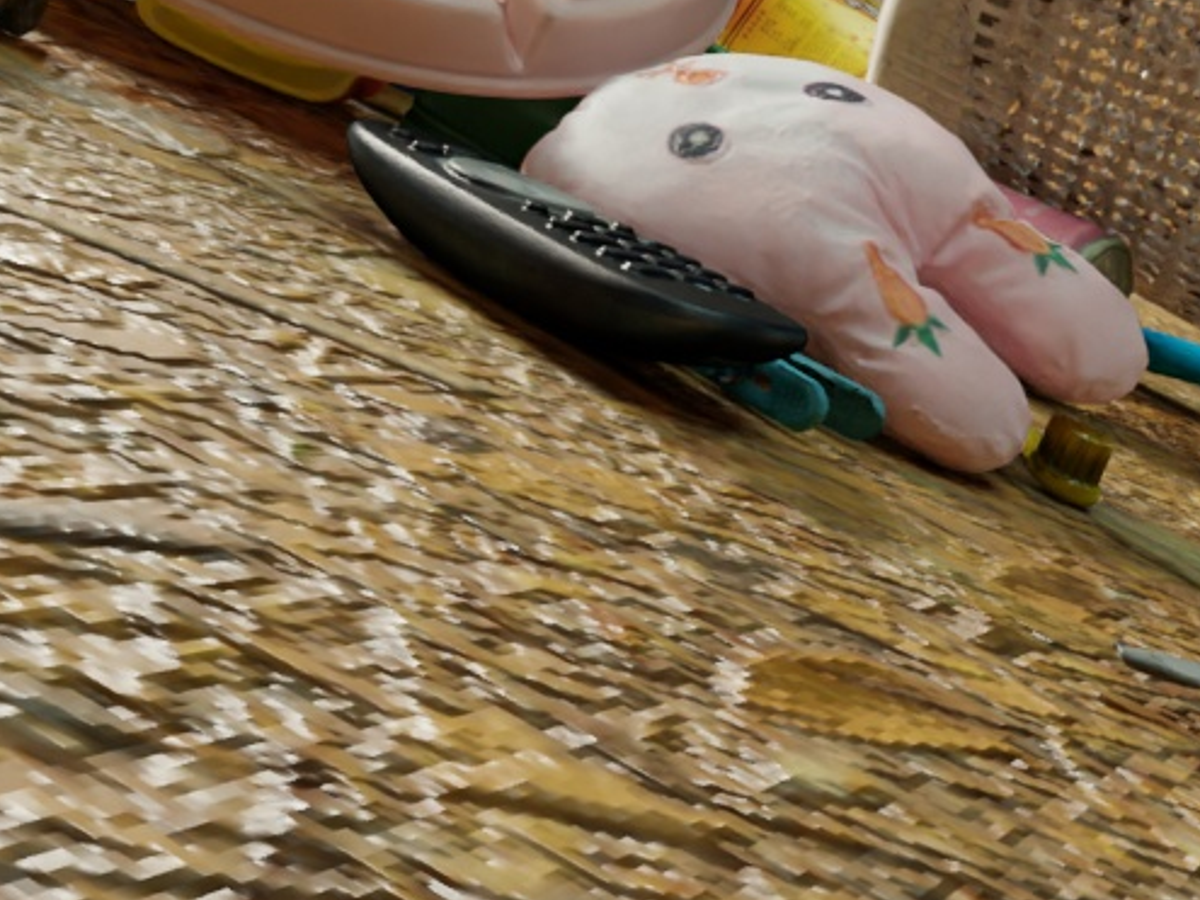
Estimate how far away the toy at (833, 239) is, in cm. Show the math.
Edges: (632, 73), (1098, 405)
True size ≈ 14.1 cm
Apparent size = √((1098 - 632)² + (405 - 73)²) = 572 px
Focal length ≈ 2220 px
Distance = focal length · true size / apparent size = 2220 · 14.1 / 572 = 54.7 cm
